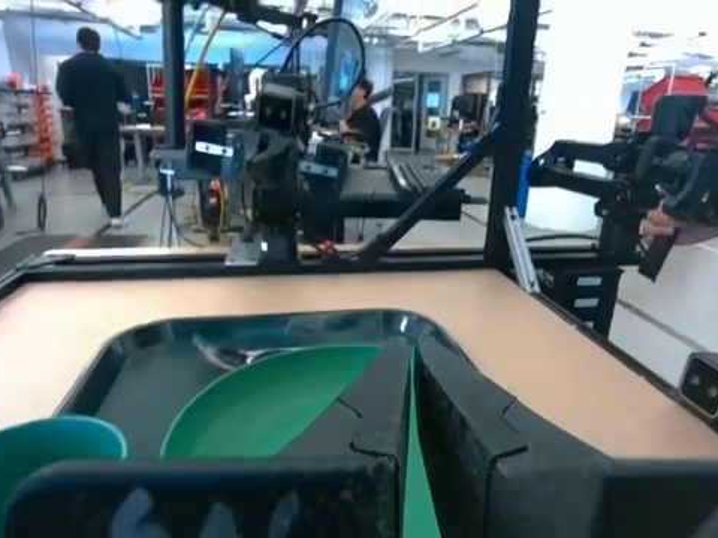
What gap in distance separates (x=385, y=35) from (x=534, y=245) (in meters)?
3.801

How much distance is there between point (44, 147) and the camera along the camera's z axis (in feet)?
13.615

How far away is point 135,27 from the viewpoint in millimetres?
3927

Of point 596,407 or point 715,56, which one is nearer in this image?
point 596,407

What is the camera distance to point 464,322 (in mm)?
601

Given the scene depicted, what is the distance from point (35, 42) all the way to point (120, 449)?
486.7 cm

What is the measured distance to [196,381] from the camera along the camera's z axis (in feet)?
1.498

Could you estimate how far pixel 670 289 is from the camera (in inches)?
112.45

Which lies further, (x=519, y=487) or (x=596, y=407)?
(x=596, y=407)

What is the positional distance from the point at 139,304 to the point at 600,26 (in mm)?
4020

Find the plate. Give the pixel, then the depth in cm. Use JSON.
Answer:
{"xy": [275, 404], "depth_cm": 40.4}

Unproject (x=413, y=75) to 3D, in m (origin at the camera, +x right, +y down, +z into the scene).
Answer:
(0.477, -1.690, 4.226)

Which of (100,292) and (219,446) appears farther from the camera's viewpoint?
(100,292)

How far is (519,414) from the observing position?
2.70 inches

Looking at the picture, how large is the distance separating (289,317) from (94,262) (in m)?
0.379

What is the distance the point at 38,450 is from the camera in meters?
0.229

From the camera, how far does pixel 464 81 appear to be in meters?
4.230

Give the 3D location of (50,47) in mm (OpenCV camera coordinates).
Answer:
(-2510, -1804, 3958)
